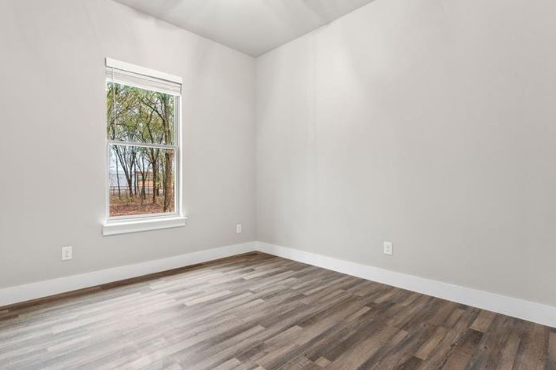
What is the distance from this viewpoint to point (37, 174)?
250cm

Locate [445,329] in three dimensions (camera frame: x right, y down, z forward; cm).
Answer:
(114, 99, 217)

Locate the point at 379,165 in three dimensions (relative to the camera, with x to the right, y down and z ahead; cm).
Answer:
(101, -20, 317)

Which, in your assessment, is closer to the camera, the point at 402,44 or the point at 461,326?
the point at 461,326

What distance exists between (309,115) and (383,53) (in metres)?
1.03

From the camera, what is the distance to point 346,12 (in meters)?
3.35

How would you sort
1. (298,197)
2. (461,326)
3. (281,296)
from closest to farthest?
(461,326) → (281,296) → (298,197)

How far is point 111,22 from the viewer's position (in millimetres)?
2936

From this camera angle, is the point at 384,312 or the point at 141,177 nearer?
the point at 384,312

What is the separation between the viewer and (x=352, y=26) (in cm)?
335

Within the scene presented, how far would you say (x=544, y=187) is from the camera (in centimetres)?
232

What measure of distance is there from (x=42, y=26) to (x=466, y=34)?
359 centimetres

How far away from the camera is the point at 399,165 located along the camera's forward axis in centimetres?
303

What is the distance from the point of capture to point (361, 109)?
10.8 feet

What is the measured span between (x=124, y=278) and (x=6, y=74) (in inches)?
82.3

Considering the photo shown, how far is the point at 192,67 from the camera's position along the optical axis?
366 cm

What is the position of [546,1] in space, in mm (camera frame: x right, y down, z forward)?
(1875, -1284, 2302)

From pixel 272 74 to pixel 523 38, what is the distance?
2654mm

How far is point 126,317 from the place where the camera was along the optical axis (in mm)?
2186

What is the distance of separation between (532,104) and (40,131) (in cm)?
391

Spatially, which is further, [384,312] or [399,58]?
[399,58]

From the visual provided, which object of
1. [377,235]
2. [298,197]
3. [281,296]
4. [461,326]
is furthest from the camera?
[298,197]

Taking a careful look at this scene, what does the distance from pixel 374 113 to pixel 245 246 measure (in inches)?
94.0
